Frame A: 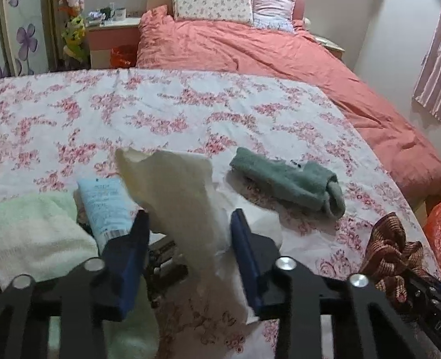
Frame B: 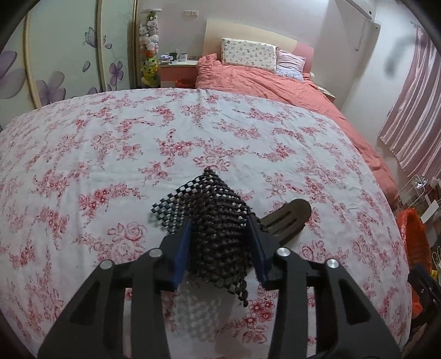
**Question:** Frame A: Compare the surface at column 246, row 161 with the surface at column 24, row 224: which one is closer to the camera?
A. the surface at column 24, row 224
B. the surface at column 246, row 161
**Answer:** A

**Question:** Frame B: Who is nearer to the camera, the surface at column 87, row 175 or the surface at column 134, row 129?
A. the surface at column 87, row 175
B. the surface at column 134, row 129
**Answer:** A

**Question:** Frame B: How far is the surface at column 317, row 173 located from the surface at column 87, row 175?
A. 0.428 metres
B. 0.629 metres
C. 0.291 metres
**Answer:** C

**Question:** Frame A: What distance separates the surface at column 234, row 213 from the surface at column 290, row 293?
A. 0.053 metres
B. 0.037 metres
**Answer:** A

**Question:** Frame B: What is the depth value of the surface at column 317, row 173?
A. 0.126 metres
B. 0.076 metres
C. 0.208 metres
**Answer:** C

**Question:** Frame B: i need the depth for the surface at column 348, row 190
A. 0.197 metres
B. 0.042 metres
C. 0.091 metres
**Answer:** A

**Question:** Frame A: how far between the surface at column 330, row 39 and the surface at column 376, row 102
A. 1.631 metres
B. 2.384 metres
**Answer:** A

